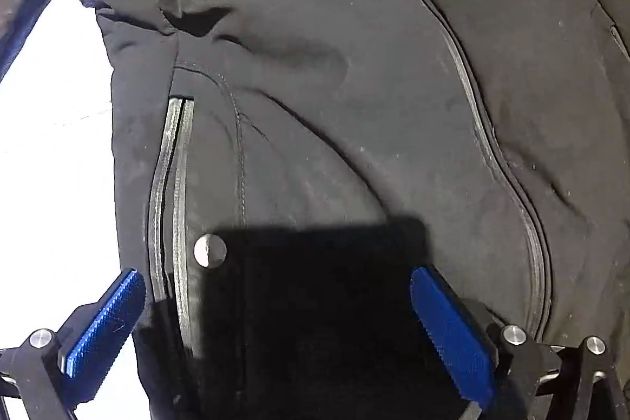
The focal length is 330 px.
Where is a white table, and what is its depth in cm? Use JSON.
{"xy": [25, 187], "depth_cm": 20.3}
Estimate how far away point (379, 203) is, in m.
0.141
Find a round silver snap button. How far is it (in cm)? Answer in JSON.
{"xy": [209, 250], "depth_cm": 14.3}
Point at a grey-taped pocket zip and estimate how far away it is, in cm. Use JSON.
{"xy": [171, 198], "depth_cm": 15.5}
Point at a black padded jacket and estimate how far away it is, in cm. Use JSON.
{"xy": [334, 35], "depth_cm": 16.3}
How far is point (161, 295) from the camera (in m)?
0.142
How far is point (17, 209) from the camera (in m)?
0.201
